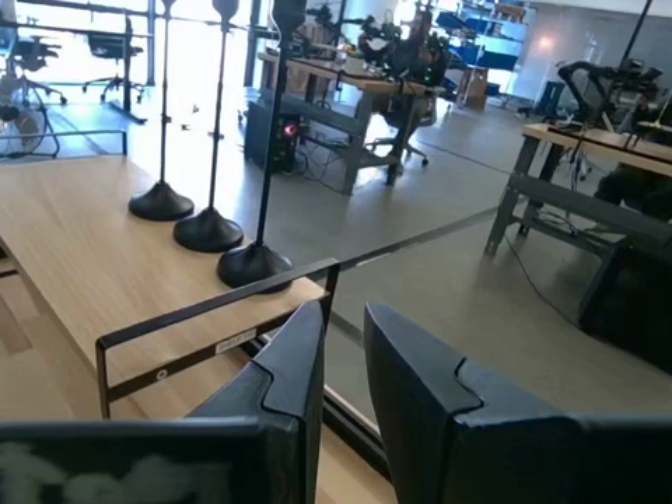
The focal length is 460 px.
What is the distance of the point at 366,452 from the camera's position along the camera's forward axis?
1.406ft

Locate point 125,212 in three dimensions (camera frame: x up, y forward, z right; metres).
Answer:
(0.041, 0.458, -0.219)

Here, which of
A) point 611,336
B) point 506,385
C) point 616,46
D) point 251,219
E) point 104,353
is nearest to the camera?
point 506,385

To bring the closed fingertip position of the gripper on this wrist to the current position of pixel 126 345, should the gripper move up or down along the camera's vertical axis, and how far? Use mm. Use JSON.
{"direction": "down", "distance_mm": 43}

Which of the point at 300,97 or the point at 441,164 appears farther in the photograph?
the point at 441,164

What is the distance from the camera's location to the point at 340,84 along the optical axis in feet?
11.187

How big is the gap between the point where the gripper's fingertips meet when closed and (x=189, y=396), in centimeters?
39.5

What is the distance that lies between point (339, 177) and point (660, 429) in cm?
368.0

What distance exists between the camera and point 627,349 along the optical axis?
225.7cm

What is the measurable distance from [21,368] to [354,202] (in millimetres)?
3017

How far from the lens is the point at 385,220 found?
125.21 inches

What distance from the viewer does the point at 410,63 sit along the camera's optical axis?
349.8cm

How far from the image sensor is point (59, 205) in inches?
17.58

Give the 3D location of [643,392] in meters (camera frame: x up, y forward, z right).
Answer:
(-0.595, 1.991, 1.297)

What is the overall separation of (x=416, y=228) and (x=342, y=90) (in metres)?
1.314

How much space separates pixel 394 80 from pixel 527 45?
1.617 m

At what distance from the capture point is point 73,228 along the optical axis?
410mm

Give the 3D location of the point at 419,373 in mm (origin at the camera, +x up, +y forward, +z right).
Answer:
(-19, 73, 13)

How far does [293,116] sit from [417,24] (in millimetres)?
1145

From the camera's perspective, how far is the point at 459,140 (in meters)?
5.132

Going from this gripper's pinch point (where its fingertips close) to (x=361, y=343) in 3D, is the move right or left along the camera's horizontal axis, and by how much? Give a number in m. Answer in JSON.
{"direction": "right", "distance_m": 0.103}

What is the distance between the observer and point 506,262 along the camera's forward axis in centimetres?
290.2

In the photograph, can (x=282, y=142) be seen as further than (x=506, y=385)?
Yes

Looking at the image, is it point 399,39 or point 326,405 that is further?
point 399,39

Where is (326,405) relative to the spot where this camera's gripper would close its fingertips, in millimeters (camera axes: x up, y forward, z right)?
(-137, 352, -14)

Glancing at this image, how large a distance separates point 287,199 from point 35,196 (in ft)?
9.132

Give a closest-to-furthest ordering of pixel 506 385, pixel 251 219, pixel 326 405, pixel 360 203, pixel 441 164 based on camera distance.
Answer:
1. pixel 506 385
2. pixel 326 405
3. pixel 251 219
4. pixel 360 203
5. pixel 441 164
